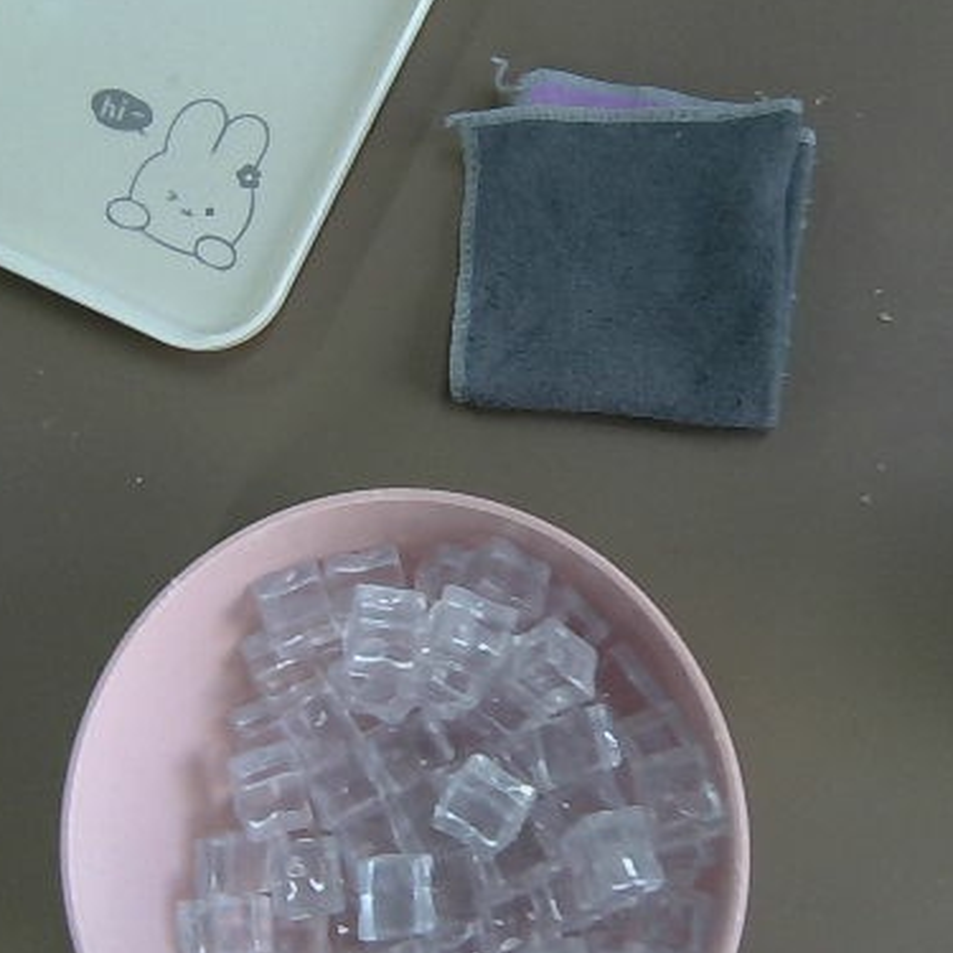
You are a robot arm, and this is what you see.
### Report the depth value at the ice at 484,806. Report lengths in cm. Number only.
36.7

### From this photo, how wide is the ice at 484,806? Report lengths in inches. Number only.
1.1

